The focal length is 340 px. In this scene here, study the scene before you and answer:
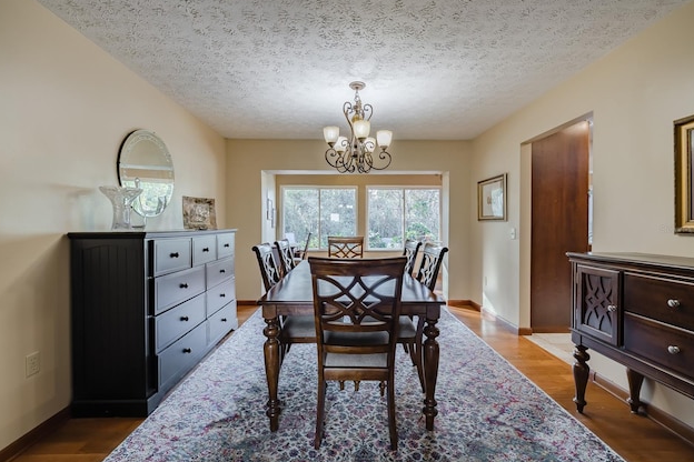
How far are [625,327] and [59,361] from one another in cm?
315

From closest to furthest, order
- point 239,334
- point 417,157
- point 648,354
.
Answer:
point 648,354 < point 239,334 < point 417,157

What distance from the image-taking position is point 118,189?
227 centimetres

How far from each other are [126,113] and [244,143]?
2.21m

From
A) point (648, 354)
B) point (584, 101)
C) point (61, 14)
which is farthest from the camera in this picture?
point (584, 101)

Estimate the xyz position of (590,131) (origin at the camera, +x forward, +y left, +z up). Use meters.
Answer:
(3.63, -2.60, 1.07)

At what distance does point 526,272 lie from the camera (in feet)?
11.9

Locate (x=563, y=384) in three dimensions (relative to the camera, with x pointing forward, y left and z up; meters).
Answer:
(2.50, -1.59, -1.13)

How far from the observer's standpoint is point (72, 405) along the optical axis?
204 cm

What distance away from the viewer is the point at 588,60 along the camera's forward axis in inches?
97.6

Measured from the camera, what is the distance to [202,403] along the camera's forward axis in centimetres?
218

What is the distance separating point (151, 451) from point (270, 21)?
244 cm

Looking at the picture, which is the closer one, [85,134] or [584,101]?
[85,134]

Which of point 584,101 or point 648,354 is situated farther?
point 584,101

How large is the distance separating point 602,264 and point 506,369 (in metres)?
1.23

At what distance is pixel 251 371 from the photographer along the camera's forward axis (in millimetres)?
2660

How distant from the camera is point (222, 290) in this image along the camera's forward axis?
337 centimetres

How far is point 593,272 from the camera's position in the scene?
1.97 metres

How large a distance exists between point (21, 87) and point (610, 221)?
368 cm

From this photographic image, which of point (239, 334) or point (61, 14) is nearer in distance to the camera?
point (61, 14)

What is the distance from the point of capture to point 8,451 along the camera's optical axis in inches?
65.1

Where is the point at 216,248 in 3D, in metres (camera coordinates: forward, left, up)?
(3.18, 1.24, -0.16)

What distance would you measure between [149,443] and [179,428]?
0.54 feet
